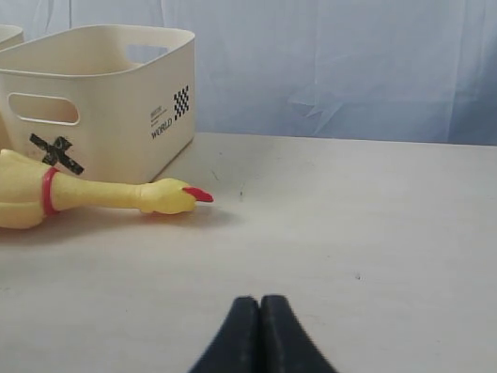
[request] Say whether the arm needs to shift left or right to align with the chicken near column 9, row 190. Answer in a sentence.
[reply] The chicken near column 9, row 190 lies to the gripper's left.
[request] How far is it, along the gripper's heading, from the fingertips to the chicken near column 9, row 190? A rough figure will do. Answer in a sentence.
[reply] Ignoring sideways offset, the chicken near column 9, row 190 is ahead of the fingertips along the gripper's axis by 33 cm.
